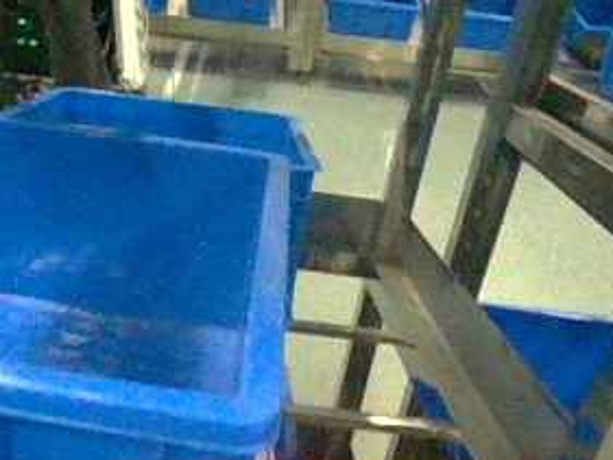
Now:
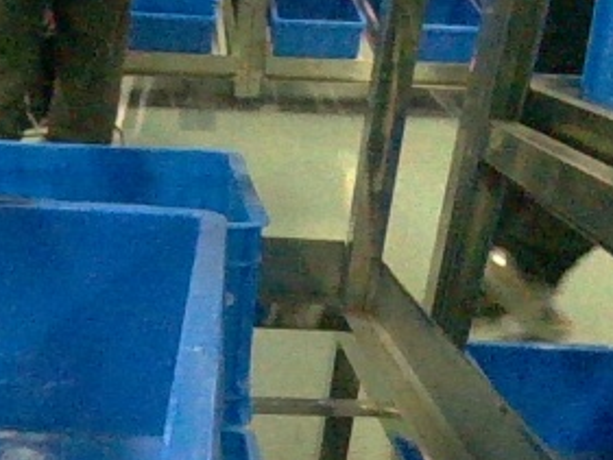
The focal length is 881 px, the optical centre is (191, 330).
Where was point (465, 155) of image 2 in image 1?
[490, 133]
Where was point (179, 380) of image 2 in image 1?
[263, 249]
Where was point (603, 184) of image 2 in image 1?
[590, 159]
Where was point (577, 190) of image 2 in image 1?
[572, 164]
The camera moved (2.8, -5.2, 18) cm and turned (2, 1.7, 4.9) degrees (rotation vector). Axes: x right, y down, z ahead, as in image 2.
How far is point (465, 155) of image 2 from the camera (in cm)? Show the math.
In image 1: (490, 133)
Lens distortion: small
With the camera's turn undone = (490, 133) rotated by (-2, -1.7, -4.9) degrees = (443, 143)
Disparity in x = 443 - 465 = -22 px
Pixels from centre = 443 - 191 = 252 px
Depth = (focal length * move right - pixels from centre * move ahead) / disparity = (881 * 2.8 - 252 * 18) / (-22) = (2466.8 - 4536) / (-22) = -2069.2 / (-22) = 94.1 cm
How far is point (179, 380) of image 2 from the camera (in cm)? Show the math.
In image 1: (263, 249)
Lens distortion: small
With the camera's turn undone = (263, 249) rotated by (-2, -1.7, -4.9) degrees = (231, 275)
Disparity in y = 275 - 380 = -105 px
Pixels from centre = 275 - 330 = -55 px
Depth = (focal length * move down - pixels from centre * move ahead) / disparity = (881 * (-5.2) - (-55) * 18) / (-105) = (-4581.2 - (-990)) / (-105) = -3591.2 / (-105) = 34.2 cm
